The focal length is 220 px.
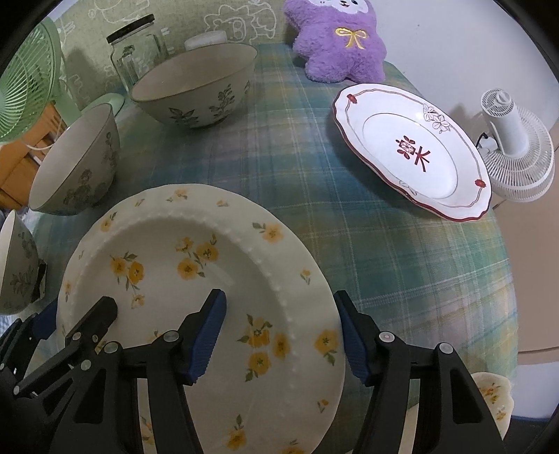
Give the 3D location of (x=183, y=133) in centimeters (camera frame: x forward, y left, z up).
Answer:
(19.1, 9.9, 11.1)

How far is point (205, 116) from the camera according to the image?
0.152 meters

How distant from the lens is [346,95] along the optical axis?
162mm

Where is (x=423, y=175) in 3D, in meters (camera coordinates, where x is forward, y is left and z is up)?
(0.158, -0.134, 0.058)

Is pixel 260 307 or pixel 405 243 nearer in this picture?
pixel 260 307

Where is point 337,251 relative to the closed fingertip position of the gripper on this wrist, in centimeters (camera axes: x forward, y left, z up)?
(1.1, -3.9, 2.8)

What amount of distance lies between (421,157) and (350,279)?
0.146 metres

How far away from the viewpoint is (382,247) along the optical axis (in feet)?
0.461

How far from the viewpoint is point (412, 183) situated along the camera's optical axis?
0.155m

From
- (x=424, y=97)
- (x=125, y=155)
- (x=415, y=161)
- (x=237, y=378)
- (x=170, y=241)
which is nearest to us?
(x=237, y=378)

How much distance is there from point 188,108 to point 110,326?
6.90 inches

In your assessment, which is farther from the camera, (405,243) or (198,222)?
(405,243)

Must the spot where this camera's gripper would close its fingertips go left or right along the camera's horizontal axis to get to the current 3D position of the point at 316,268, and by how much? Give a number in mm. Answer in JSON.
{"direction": "right", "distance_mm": 18}

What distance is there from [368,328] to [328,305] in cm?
2.3

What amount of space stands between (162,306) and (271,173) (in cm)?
12.8

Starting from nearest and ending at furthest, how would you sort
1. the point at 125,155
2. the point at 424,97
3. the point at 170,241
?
1. the point at 170,241
2. the point at 125,155
3. the point at 424,97

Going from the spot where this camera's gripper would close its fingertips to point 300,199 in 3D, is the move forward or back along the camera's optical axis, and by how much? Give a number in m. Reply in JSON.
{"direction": "forward", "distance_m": 0.027}

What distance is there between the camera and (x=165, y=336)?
0.238ft

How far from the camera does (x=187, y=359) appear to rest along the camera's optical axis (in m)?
0.065

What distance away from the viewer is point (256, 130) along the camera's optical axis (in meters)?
0.186

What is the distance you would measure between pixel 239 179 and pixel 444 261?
0.585ft

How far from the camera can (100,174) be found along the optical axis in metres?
0.129

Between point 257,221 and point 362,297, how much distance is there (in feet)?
0.270

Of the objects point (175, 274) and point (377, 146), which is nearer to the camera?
point (175, 274)

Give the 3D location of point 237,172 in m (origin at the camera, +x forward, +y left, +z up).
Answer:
(0.167, 0.033, 0.054)

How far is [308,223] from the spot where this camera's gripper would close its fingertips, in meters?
0.055

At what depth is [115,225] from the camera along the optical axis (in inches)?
4.61
